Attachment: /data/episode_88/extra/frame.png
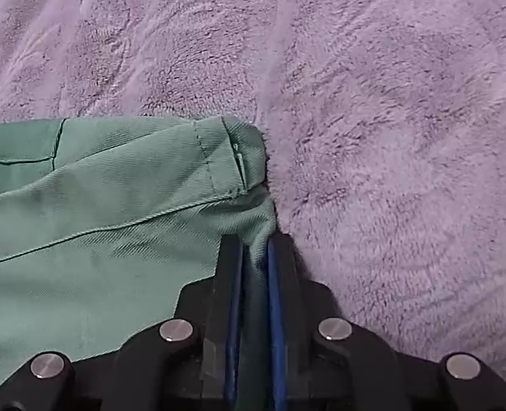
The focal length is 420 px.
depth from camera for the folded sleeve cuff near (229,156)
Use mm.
About 117 millimeters.

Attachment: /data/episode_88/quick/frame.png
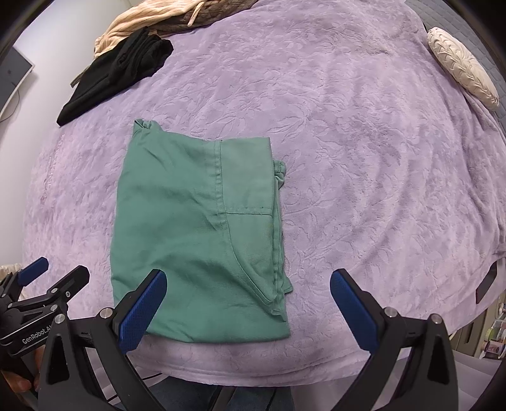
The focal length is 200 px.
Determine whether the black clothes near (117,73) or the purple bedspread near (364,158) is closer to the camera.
The purple bedspread.

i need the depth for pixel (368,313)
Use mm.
About 60 millimeters.

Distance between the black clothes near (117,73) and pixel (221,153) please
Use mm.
About 438 millimeters.

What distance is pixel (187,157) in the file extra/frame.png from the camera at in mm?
About 121 millimeters.

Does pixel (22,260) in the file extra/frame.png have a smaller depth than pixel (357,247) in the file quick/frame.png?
Yes.

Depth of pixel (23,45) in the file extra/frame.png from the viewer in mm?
About 187 millimeters.

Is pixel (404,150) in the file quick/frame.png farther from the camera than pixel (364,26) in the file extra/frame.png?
Yes.

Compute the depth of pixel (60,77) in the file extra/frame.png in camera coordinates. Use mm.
About 169 millimeters.

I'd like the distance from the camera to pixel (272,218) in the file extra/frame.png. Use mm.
About 113 millimeters.

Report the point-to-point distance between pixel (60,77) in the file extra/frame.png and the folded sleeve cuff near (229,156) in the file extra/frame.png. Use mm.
About 105 millimeters.

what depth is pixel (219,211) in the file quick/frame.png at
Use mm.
About 249 millimeters.

